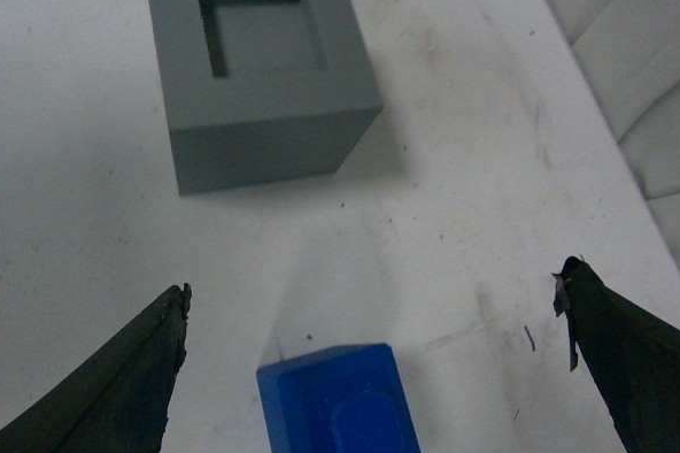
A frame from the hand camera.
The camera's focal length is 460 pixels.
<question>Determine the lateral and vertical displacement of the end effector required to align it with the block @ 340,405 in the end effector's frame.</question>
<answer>left 0.1 cm, then down 6.6 cm</answer>
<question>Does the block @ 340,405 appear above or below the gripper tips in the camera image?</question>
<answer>below</answer>
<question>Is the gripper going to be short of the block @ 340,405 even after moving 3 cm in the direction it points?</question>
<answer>no</answer>
